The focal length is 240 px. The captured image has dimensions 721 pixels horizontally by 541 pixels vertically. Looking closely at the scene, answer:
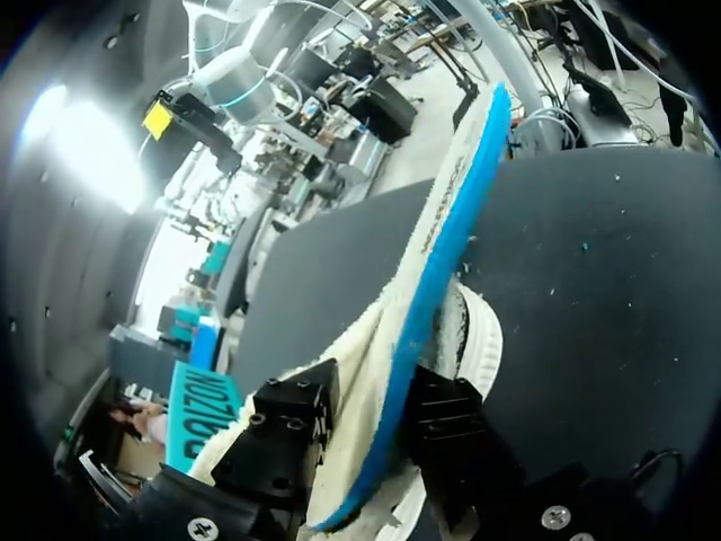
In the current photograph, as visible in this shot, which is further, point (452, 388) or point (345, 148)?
point (345, 148)

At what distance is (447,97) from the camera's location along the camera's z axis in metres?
1.635

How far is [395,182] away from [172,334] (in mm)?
2086

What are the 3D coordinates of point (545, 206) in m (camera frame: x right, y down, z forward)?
(0.124, -0.049, 0.126)

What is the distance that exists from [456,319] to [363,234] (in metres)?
0.201

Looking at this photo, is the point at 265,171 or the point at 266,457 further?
the point at 265,171

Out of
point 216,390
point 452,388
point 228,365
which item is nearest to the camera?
point 452,388

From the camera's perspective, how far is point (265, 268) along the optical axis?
58.4cm

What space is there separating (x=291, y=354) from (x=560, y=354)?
30.5 centimetres

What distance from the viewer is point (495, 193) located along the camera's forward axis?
16.3 centimetres

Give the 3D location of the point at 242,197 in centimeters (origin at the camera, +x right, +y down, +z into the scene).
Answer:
(-191.6, -122.3, 315.7)

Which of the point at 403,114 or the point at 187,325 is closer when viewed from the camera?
the point at 187,325

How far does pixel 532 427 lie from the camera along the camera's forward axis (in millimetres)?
86

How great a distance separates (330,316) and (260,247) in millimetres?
1042

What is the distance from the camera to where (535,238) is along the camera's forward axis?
12.7 centimetres

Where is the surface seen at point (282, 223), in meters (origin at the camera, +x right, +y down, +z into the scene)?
(-0.465, -0.293, 1.221)

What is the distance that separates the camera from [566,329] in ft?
0.310

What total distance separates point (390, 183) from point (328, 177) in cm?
74.3

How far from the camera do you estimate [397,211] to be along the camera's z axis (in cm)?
25.2

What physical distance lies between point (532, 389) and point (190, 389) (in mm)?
528

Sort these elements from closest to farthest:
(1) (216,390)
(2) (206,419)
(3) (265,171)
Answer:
(2) (206,419) → (1) (216,390) → (3) (265,171)

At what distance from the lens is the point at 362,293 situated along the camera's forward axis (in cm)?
24.1

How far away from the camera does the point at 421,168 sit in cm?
151.8
